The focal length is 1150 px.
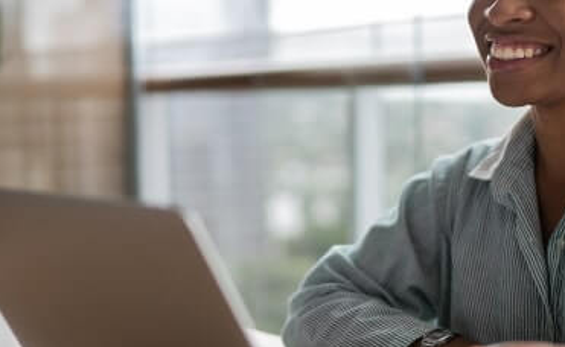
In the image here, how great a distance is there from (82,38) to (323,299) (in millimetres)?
2891

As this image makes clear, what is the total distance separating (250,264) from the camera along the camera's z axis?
374cm

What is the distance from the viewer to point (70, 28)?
4.17 metres

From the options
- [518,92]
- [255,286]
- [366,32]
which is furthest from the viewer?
[255,286]

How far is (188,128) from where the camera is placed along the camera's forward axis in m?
4.00

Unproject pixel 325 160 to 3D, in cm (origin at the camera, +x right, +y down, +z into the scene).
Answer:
(13, -4, 339)

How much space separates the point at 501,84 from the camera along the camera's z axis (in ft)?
4.48

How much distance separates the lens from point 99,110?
427 cm

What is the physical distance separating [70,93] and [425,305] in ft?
9.44

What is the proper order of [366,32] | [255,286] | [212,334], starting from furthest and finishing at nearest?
[255,286]
[366,32]
[212,334]

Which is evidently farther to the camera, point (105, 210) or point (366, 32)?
point (366, 32)

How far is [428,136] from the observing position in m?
2.92

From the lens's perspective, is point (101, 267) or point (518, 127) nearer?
point (101, 267)

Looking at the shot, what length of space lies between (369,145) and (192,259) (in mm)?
2412

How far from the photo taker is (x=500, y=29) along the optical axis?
1.36m

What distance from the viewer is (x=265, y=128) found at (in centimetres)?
360

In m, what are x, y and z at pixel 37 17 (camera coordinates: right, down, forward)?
(-0.87, -0.56, 4.15)

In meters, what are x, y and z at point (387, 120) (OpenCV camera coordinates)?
(0.29, -0.14, 3.09)

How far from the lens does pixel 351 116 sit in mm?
3253

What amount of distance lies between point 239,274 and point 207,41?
2.56 feet

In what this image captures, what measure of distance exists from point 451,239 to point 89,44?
2.88 metres

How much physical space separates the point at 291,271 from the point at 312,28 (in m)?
0.77

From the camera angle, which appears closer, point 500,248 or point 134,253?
point 134,253
